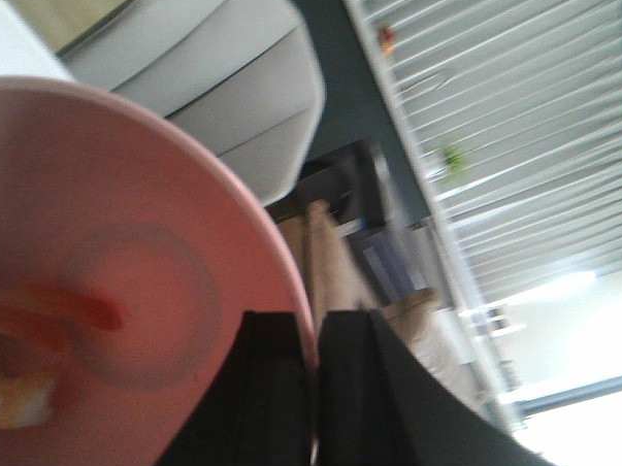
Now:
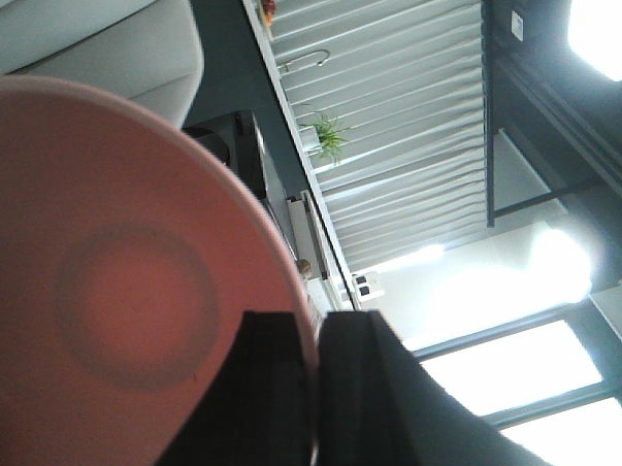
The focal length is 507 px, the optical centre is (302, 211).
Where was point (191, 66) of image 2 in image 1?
[310, 100]
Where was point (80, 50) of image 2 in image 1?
[214, 94]
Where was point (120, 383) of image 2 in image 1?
moved
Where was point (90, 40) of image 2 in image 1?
[221, 85]
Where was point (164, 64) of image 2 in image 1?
[287, 99]
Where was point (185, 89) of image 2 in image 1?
[306, 121]
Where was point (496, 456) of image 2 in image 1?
on the gripper
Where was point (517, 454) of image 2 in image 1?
on the gripper
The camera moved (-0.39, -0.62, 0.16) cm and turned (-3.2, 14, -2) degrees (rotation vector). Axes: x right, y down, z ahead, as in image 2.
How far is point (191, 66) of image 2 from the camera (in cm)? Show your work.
In image 1: (310, 100)
Lens distortion: small
With the camera's turn undone = (310, 100) rotated by (3.2, -14, 2) degrees = (188, 65)
Parallax in x = 188 - 191 = -3 px, too small to triangulate
Depth by eye ≈ 107.0 cm
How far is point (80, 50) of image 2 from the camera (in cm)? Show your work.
In image 1: (214, 94)
Lens distortion: small
With the camera's turn undone = (214, 94) rotated by (3.2, -14, 2) degrees = (81, 48)
Parallax in y = 48 - 50 = -2 px, too small to triangulate
Depth by eye ≈ 96.8 cm
